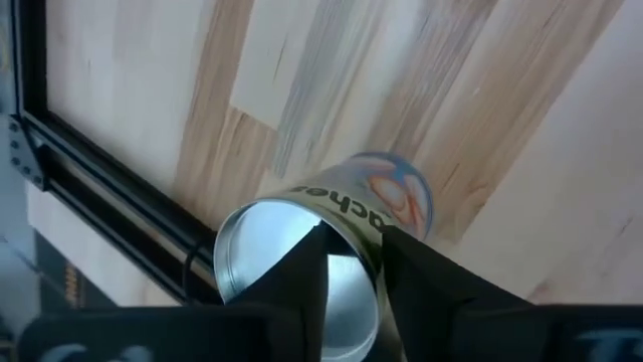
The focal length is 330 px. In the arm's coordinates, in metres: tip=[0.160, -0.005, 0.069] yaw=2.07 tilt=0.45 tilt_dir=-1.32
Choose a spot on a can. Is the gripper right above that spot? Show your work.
Can: at (369, 194)
Going straight down, the gripper lands at: (354, 241)
Error right in the picture ≈ -0.005 m (measured in the arm's xy plane; from this camera angle, the point appears right of the landing spot)
Error up in the picture ≈ 0.008 m
Picture right, in the arm's axes = (cos(yaw), sin(yaw)) = (cos(2.07), sin(2.07)) = (-0.479, 0.878)
Picture up, in the arm's axes = (-sin(yaw), cos(yaw)) = (-0.878, -0.479)
Move = error right * picture right + error up * picture up = -0.005 * (-0.479, 0.878) + 0.008 * (-0.878, -0.479) = (-0.005, -0.008) m
Target = tip + move = (0.160, -0.005) + (-0.005, -0.008) = (0.155, -0.013) m
Distance to move = sqrt((-0.005)^2 + (-0.008)^2) = 0.009 m
Lined up (within 0.02 m)? 0.009 < 0.02, so yes
